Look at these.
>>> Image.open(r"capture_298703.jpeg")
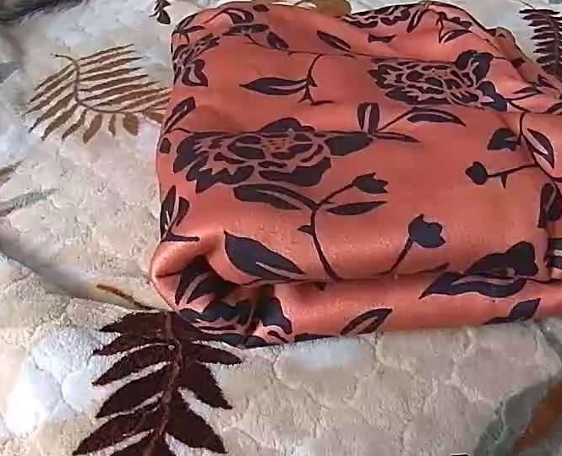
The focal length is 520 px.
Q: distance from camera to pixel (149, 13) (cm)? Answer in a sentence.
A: The estimated depth of pixel (149, 13) from the camera is 53.7 centimeters.
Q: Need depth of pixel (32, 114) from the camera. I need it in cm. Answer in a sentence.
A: Relative to the camera, pixel (32, 114) sits at a depth of 43.7 centimeters.
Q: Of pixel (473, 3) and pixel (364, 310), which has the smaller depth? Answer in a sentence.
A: Weighing pixel (473, 3) against pixel (364, 310) for camera distance, the nearer is pixel (364, 310).
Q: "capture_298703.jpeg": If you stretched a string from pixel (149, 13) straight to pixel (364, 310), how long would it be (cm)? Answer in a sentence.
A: A straight line from pixel (149, 13) to pixel (364, 310) would be 44.3 centimeters long.
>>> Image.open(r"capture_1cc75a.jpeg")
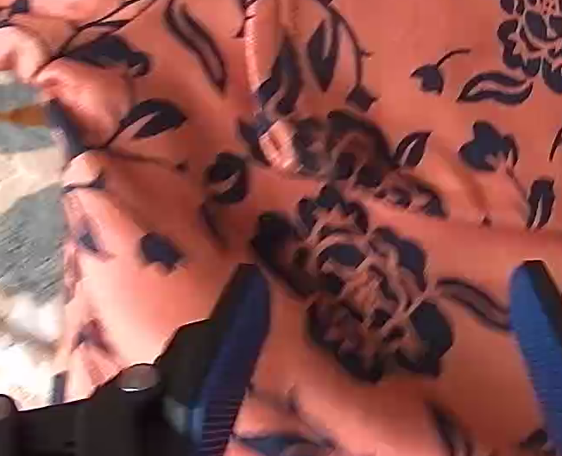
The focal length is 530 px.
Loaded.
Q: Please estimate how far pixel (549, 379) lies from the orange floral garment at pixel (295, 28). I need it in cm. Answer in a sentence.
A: Pixel (549, 379) and the orange floral garment at pixel (295, 28) are 15.2 centimeters apart.
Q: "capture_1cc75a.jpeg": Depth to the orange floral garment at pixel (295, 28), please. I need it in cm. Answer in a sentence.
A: The orange floral garment at pixel (295, 28) is at a depth of 19.1 centimeters.
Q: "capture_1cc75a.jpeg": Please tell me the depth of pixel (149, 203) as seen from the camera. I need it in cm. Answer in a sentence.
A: Relative to the camera, pixel (149, 203) sits at a depth of 15.8 centimeters.
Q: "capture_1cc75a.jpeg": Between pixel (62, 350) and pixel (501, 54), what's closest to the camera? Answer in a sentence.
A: Weighing pixel (62, 350) against pixel (501, 54) for camera distance, the nearer is pixel (62, 350).
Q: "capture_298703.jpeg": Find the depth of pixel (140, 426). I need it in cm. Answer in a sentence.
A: The distance between the lens and pixel (140, 426) is 23.2 centimeters.
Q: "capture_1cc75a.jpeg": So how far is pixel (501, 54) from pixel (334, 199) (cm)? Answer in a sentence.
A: The segment joining pixel (501, 54) and pixel (334, 199) has a length of 9.3 centimeters.
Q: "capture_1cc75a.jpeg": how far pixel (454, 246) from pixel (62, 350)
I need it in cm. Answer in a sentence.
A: Pixel (454, 246) and pixel (62, 350) are 14.2 centimeters apart.
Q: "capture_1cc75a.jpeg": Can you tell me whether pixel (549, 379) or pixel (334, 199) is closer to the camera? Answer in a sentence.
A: Of pixel (549, 379) and pixel (334, 199), the lower depth value goes to pixel (549, 379).
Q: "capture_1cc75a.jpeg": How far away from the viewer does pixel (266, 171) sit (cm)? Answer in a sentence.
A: The range from the camera to pixel (266, 171) is 18.5 centimeters.
